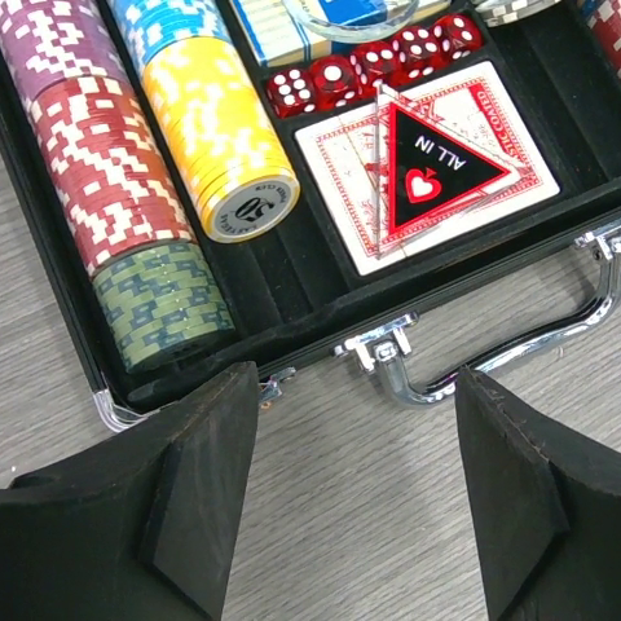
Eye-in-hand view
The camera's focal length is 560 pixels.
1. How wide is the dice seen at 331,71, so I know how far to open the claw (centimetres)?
roughly 1.7 cm
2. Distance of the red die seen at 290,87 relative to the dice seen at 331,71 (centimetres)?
roughly 1.9 cm
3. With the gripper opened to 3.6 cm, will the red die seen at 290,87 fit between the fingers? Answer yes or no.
yes
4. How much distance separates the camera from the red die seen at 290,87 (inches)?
roughly 8.8 in
